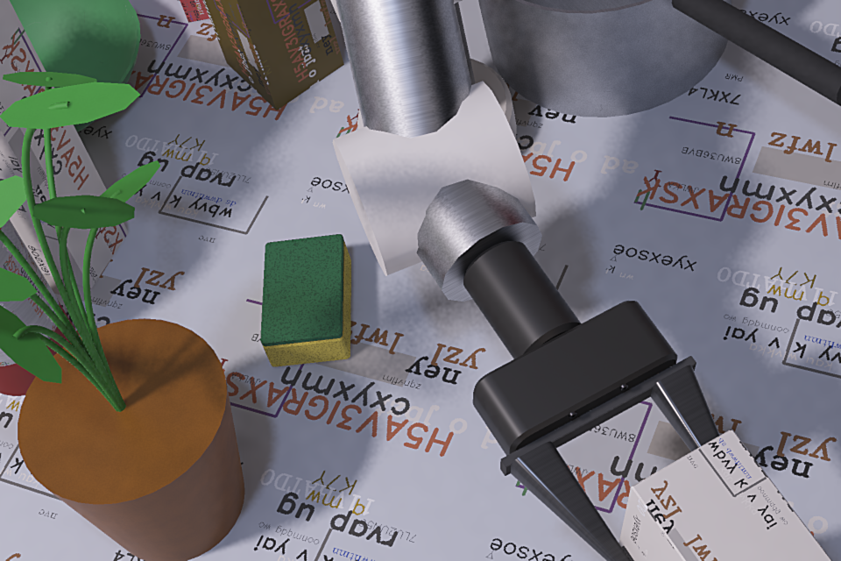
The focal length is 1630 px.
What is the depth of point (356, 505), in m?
1.091
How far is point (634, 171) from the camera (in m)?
1.218
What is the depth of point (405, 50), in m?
0.966
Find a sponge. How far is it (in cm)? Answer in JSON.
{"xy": [307, 301], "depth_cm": 115.6}
